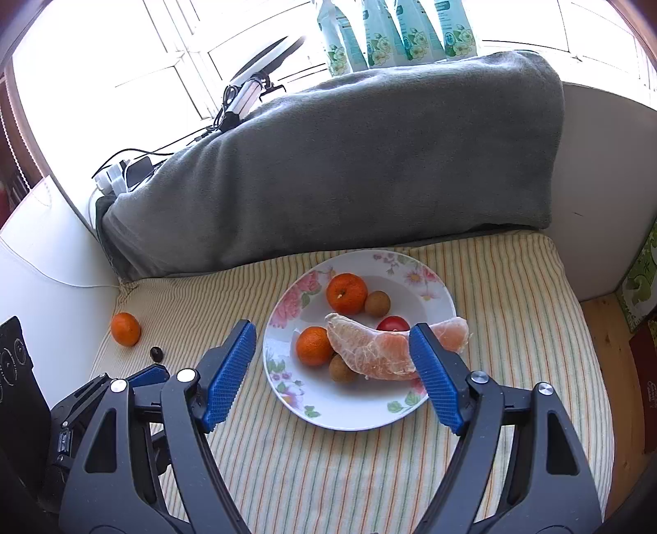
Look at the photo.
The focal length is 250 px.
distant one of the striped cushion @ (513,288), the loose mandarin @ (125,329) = The loose mandarin.
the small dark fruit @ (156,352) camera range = 29.9 cm.
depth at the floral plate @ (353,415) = 16.6 cm.
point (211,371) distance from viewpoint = 7.4 cm.
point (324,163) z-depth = 23.6 cm.
